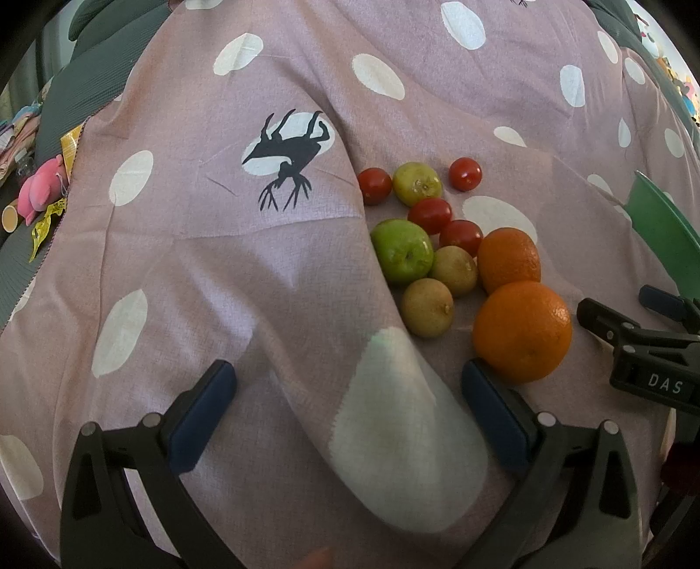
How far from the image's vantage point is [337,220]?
0.132m

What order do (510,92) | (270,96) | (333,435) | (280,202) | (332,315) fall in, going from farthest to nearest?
1. (510,92)
2. (270,96)
3. (280,202)
4. (332,315)
5. (333,435)

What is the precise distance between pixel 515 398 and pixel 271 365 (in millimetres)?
96

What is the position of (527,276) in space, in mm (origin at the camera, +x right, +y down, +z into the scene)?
(86, -5, 111)

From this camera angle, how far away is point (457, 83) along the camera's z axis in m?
0.244

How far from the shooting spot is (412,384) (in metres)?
0.085

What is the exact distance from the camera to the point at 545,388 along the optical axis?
99 millimetres

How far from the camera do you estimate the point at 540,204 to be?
0.207 meters

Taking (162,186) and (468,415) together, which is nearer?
(468,415)

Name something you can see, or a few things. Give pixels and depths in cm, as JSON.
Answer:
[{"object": "green apple", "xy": [403, 251], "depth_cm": 12.5}, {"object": "paler green fruit", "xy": [417, 184], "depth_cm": 17.0}]

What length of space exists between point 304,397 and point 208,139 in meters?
0.242

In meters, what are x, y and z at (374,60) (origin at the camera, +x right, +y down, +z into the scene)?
(0.026, -0.246, 0.214)

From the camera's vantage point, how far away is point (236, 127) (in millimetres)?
195

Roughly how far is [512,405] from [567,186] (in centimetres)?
27.9

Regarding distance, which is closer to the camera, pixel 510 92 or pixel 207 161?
pixel 207 161

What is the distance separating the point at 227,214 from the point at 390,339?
15.2 cm

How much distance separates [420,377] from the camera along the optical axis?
0.297 ft

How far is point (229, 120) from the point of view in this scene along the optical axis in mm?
199
